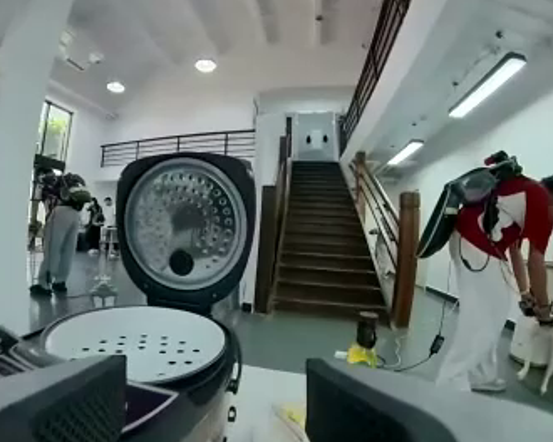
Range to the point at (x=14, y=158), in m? 0.77 m.
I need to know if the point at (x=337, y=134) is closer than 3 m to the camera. No.
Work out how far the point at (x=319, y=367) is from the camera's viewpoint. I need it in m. 0.08 m.
